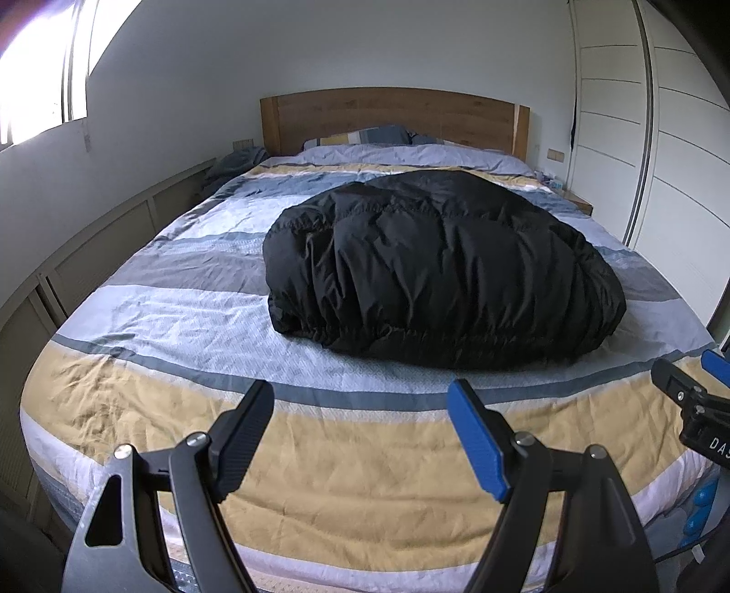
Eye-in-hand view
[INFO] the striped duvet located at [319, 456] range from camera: 27.2 centimetres
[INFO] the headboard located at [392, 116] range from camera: 155.7 centimetres
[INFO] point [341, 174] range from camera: 119.7 centimetres
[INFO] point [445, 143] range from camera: 158.5 centimetres
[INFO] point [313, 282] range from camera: 33.0 centimetres
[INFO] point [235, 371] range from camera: 35.3 centimetres
